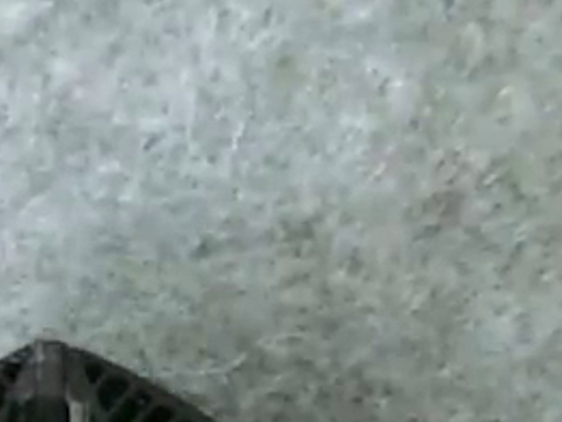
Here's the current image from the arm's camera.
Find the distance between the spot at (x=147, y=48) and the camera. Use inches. Depth: 4.3 inches.
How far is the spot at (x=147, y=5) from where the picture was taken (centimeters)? Estimated at 10.8 centimeters.
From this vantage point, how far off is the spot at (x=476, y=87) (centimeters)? Roughly 12.0 centimeters from the viewpoint.
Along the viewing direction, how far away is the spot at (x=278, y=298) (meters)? The camera is 0.122 meters from the spot at (x=278, y=298).
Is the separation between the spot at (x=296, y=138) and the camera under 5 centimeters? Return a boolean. false
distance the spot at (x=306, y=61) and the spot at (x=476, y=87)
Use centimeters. It comes to 2.0 centimeters.
